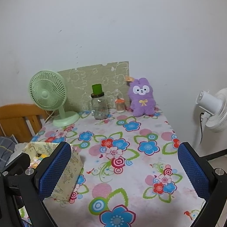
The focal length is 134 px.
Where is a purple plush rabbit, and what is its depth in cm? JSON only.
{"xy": [142, 98], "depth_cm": 69.6}
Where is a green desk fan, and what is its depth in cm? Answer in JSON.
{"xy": [49, 96], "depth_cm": 57.3}
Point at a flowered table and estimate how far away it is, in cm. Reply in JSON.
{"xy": [136, 169], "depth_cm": 37.8}
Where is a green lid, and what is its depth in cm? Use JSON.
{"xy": [97, 89], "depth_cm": 67.1}
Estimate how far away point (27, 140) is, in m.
0.911
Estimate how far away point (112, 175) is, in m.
0.366
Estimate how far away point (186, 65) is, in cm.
75.3
